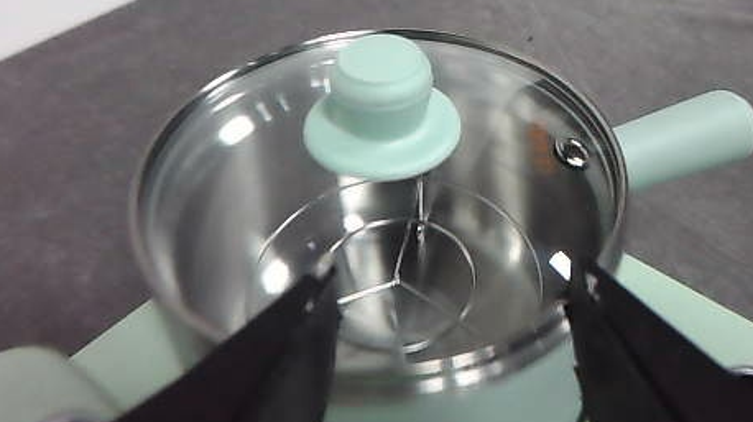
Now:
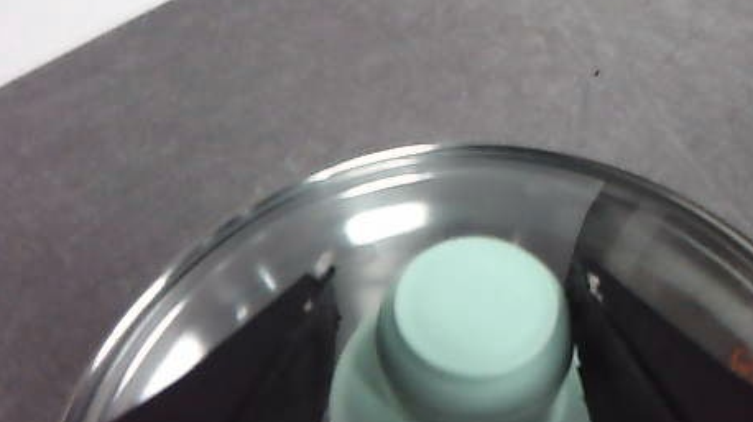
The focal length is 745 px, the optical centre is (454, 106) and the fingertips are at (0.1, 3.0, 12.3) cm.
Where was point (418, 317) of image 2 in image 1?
[350, 62]
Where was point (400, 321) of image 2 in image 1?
[340, 64]
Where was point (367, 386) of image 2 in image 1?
[326, 119]
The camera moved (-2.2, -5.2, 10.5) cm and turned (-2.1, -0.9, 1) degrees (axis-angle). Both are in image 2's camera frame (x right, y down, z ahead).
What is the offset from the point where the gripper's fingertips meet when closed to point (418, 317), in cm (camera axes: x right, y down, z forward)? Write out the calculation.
In image 1: (350, 62)
Lens distortion: small
With the camera's turn undone = (350, 62) rotated by (2.1, 0.9, -1) degrees = (361, 36)
Parallax in y = 36 - 317 = -281 px
Pixels from centre = 36 - 106 = -70 px
Depth = (focal length × move down - pixels from centre × move ahead) / parallax = (745 × (-5.2) - (-70) × 10.5) / (-281) = (-3874 - (-735)) / (-281) = -3139 / (-281) = 11.2 cm
Right of the camera = (x - centre x) × depth / focal length = (418 - 454) × 11.2 / 745 = -0.5 cm
Down from the camera = (y - centre y) × depth / focal length = (317 - 106) × 11.2 / 745 = 3.2 cm
Offset = (right, down, depth) - fingertips = (-0.5, 3.2, 11.2) - (0.1, 3.0, 12.3) = (-0.6, 0.2, -1.1) cm
Between the fingers? yes
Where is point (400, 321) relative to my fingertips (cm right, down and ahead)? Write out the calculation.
In image 1: (340, 64)
Lens distortion: small
With the camera's turn undone = (340, 64) rotated by (2.1, 0.9, -1) degrees = (351, 39)
Parallax in y = 39 - 321 = -282 px
Pixels from centre = 39 - 106 = -67 px
Depth = (focal length × move down - pixels from centre × move ahead) / parallax = (745 × (-5.2) - (-67) × 10.5) / (-282) = (-3874 - (-703.5)) / (-282) = -3170.5 / (-282) = 11.2 cm
Right of the camera = (x - centre x) × depth / focal length = (400 - 454) × 11.2 / 745 = -0.8 cm
Down from the camera = (y - centre y) × depth / focal length = (321 - 106) × 11.2 / 745 = 3.2 cm
Offset = (right, down, depth) - fingertips = (-0.8, 3.2, 11.2) - (0.1, 3.0, 12.3) = (-0.9, 0.2, -1.1) cm
Between the fingers? yes
